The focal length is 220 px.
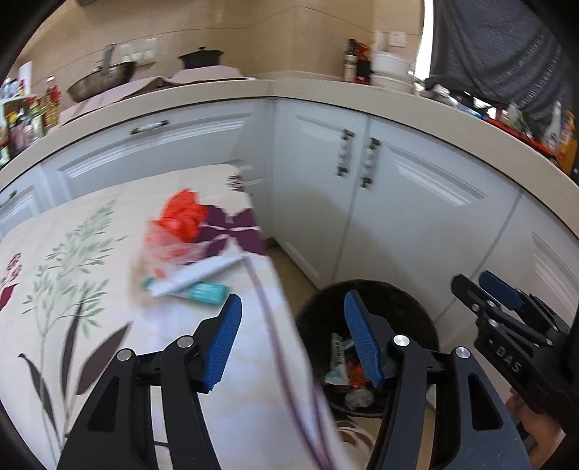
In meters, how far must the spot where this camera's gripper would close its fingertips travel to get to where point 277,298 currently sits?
0.054

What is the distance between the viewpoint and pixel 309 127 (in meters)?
0.577

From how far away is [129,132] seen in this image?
0.443m

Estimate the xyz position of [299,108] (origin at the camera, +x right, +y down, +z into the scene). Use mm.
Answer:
(21, -400, 575)

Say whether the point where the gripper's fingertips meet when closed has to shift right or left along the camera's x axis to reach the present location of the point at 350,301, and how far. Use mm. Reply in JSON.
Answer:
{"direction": "right", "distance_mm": 30}

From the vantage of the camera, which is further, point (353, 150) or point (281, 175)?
point (281, 175)

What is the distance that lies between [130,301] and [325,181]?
0.560 meters

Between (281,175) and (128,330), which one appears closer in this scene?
(128,330)

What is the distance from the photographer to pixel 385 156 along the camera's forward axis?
417 millimetres

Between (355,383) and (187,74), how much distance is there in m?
1.022

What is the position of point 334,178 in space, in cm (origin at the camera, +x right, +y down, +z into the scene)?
(11.3, -17.3, 57.3)

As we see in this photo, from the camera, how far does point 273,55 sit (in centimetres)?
70.8

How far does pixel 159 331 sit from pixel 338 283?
1.113ft

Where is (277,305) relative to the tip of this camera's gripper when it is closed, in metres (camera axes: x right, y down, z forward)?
(-0.013, 0.017, 0.046)

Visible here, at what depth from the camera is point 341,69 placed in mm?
747

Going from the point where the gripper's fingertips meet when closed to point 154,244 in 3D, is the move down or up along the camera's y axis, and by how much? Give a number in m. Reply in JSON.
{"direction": "up", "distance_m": 0.034}

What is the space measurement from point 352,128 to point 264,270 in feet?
1.375

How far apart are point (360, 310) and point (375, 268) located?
50.1 centimetres

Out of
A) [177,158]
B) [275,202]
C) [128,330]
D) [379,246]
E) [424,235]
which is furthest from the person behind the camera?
[275,202]

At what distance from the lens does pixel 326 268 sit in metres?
0.759

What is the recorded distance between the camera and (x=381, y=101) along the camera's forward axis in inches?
13.40

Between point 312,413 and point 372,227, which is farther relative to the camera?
point 372,227

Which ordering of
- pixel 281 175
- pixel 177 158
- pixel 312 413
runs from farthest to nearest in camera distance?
pixel 281 175 > pixel 177 158 > pixel 312 413

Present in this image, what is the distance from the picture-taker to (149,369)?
6.1cm

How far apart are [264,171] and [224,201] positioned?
0.568 meters

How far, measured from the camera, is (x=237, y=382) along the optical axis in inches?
4.91

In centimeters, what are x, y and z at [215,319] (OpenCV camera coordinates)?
(-3.5, 3.4, 9.1)
